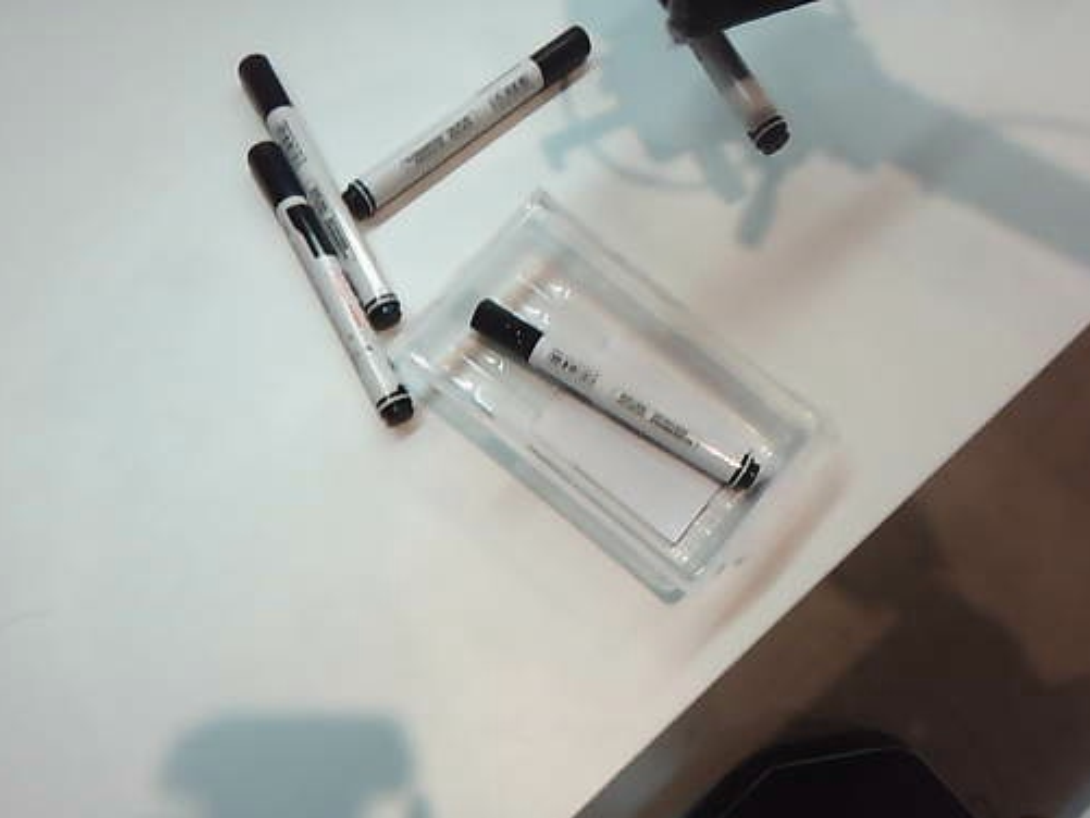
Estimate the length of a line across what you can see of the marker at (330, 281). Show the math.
Physical size ~ 14.6 cm
Opposite edges: (259, 143), (403, 422)
Apparent size = sqrt((403 - 259)**2 + (422 - 143)**2) = 314 px
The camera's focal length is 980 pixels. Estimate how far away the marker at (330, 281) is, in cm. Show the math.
Distance = focal length * physical size / apparent size = 980 * 14.6 / 314 = 45.6 cm
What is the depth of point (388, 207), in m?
0.466
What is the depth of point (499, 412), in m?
0.442
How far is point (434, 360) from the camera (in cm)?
44.6
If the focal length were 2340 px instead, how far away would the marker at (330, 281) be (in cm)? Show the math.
Distance = focal length * physical size / apparent size = 2340 * 14.6 / 314 = 108.8 cm
